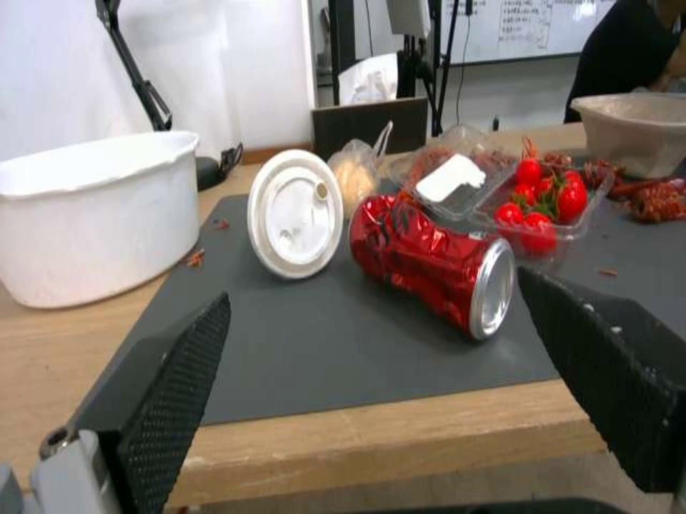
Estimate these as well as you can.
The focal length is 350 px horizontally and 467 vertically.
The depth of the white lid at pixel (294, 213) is 31.4 cm.
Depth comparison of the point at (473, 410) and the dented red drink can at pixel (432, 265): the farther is the dented red drink can at pixel (432, 265).
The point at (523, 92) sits 281.0 cm from the camera.
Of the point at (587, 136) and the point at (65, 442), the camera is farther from the point at (587, 136).
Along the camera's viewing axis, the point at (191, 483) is 19.4 cm out.
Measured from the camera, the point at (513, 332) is 25.2 cm away.
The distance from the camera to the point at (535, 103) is 285.2 cm.
